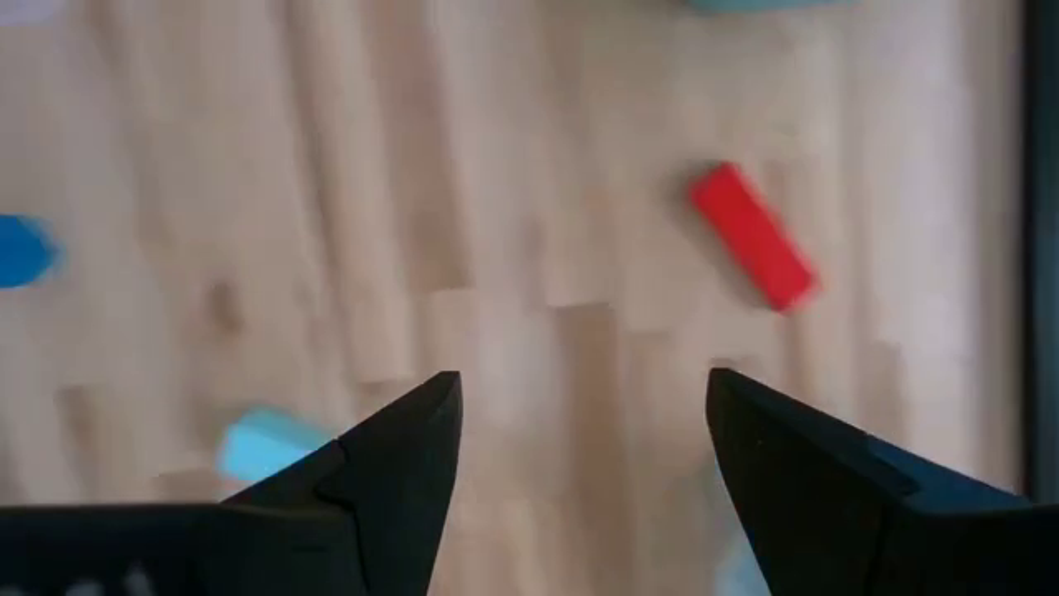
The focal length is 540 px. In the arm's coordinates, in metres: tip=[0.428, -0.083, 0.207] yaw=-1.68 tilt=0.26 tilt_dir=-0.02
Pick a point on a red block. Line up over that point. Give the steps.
Red block: at (753, 235)
Where the gripper would land: (566, 294)
Error right in the image ≈ 0.105 m
Error up in the image ≈ 0.034 m
Image right, in the arm's axes = (cos(yaw), sin(yaw)) = (cos(-1.68), sin(-1.68)) = (-0.109, -0.994)
Image up, in the arm's axes = (-sin(yaw), cos(yaw)) = (0.994, -0.109)
Move = error right × image right + error up × image up = 0.105 × (-0.109, -0.994) + 0.034 × (0.994, -0.109) = (0.022, -0.108) m
New position = tip + move = (0.428, -0.083) + (0.022, -0.108) = (0.450, -0.191) m
Distance to move = √(0.022² + (-0.108)²) = 0.110 m
Lined up before the move (within 0.02 m)? 0.110 ≥ 0.02, so no
